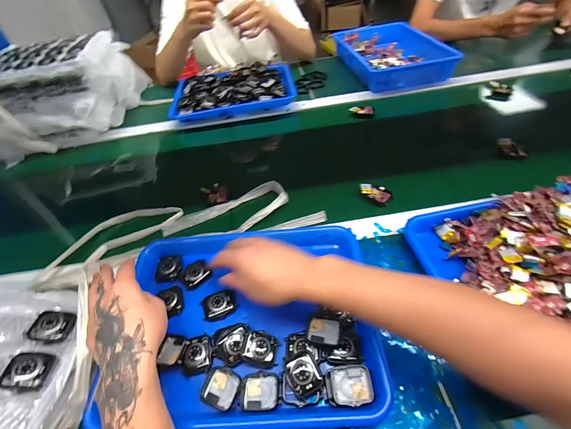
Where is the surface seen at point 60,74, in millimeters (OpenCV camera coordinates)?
(-489, -304, 618)

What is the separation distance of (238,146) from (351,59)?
17.58 inches

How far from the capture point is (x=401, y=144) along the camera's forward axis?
5.010 ft

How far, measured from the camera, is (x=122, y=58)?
80.9 centimetres

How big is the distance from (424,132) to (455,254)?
123.4 centimetres

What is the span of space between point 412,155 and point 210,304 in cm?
143.4

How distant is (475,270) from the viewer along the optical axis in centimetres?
36.5

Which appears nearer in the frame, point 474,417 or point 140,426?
point 140,426

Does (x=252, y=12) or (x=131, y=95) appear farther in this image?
(x=131, y=95)

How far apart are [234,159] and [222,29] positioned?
1.370 feet

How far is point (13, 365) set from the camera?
29.9 cm

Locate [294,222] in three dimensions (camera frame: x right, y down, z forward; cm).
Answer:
(1.5, 1.3, 48.3)

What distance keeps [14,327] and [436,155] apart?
62.87 inches

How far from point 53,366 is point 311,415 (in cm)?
28.1

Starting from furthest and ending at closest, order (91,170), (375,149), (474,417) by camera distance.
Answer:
1. (375,149)
2. (91,170)
3. (474,417)

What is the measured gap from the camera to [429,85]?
77.4 cm

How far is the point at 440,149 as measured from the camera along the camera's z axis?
55.56 inches

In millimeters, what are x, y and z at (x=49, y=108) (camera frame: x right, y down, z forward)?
(-563, -254, 679)

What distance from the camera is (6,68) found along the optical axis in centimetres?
62.8

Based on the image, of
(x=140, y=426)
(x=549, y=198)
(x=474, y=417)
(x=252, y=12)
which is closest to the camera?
(x=140, y=426)

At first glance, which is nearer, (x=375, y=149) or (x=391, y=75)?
(x=391, y=75)

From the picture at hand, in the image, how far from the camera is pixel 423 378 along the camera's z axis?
324mm

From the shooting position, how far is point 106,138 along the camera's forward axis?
2.431ft
